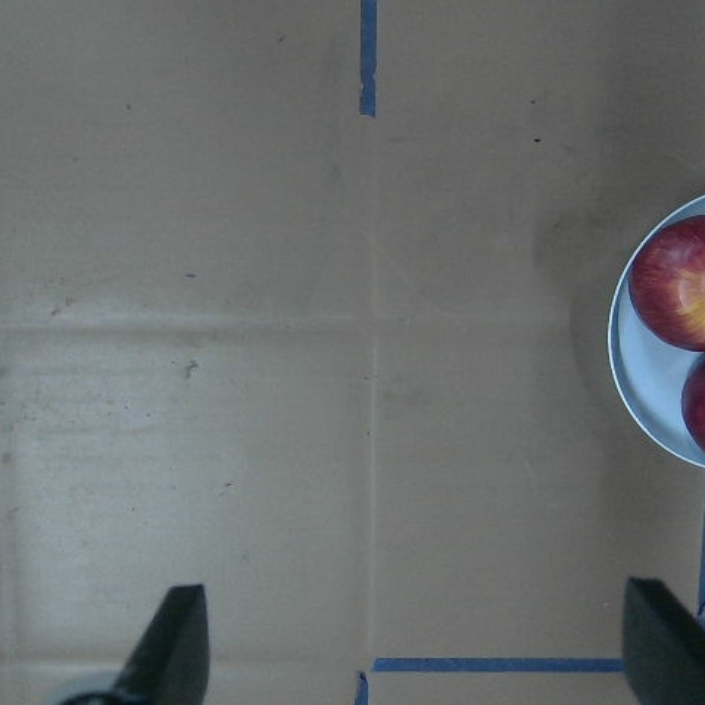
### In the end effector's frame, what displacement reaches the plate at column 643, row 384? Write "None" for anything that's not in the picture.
You'd move 17.0 centimeters to the right, 0.8 centimeters up and 28.8 centimeters forward.

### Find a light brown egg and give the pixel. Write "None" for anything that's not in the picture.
None

